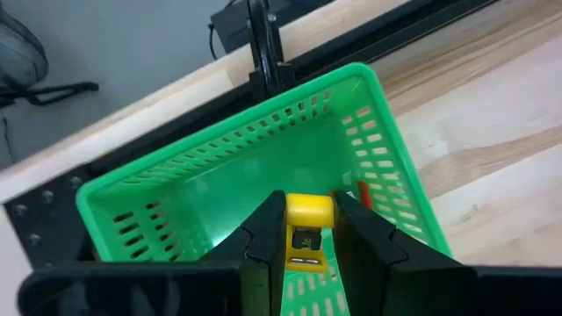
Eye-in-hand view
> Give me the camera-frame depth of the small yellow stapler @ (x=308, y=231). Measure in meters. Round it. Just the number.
0.10
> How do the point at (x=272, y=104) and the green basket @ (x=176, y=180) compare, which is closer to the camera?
point at (x=272, y=104)
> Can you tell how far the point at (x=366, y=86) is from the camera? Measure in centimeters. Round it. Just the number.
13
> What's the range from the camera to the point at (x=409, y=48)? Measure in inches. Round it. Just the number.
7
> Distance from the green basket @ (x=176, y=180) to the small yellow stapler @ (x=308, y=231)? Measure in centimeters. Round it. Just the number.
11
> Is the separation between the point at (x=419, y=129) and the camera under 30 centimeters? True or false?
True.
